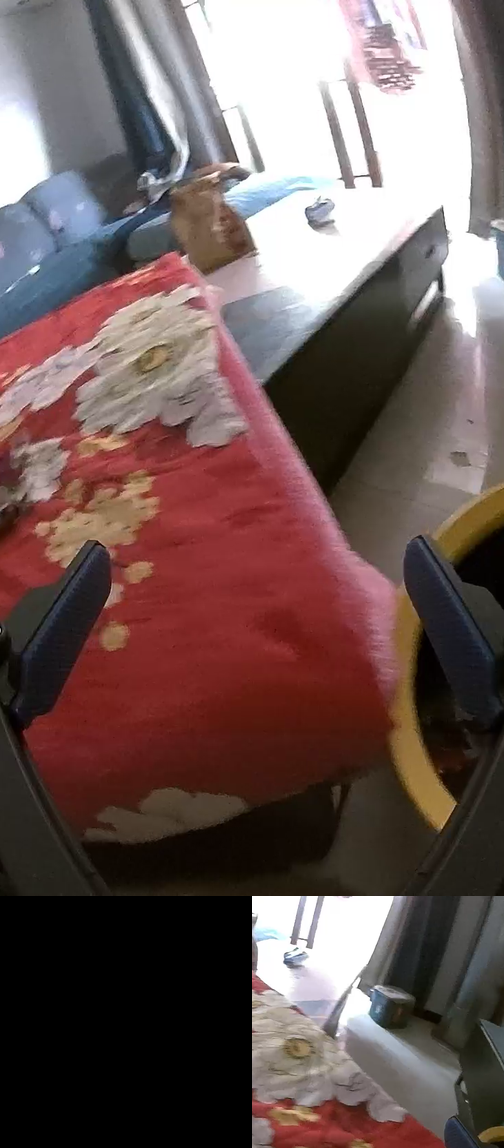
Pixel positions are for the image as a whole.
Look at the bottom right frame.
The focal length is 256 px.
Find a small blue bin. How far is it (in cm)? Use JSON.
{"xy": [389, 1006], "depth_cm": 182.8}
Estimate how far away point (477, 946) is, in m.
1.577
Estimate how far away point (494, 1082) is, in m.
0.912
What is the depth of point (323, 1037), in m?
0.382
